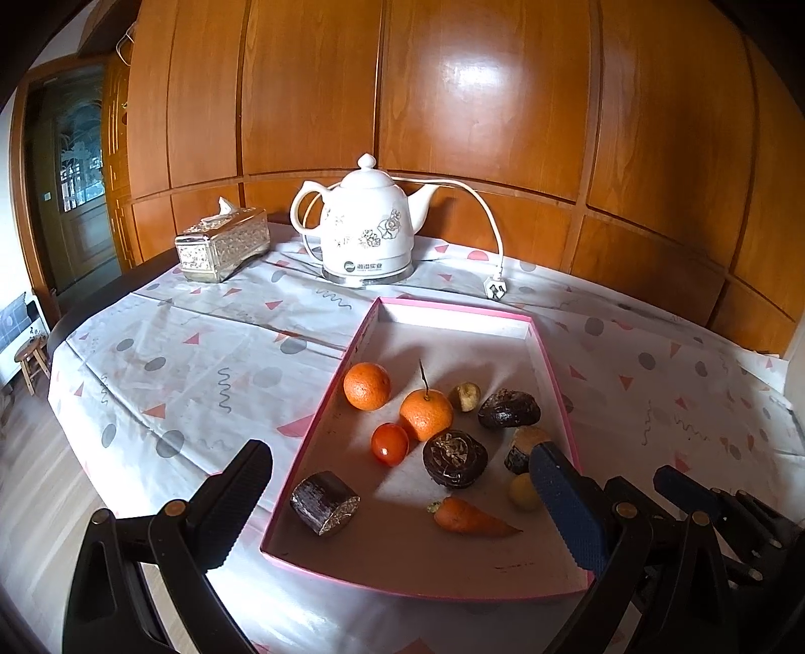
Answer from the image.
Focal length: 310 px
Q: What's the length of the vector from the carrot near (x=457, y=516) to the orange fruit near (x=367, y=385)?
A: I'd say 4.8 in.
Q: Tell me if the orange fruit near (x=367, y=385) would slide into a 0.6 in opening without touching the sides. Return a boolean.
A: False
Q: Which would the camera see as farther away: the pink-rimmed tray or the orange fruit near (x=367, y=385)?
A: It would be the orange fruit.
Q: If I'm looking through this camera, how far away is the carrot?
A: 6.5 in or so.
